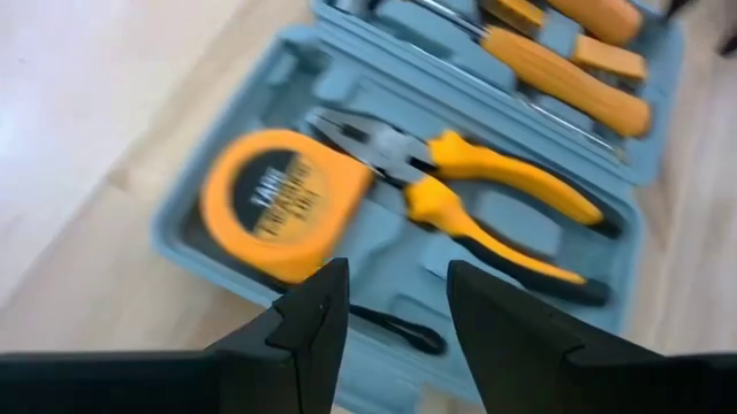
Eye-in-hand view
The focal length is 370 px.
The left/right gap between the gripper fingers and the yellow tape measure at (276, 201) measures 1.9in left.
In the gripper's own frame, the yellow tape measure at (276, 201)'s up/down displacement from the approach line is 0.3in up.
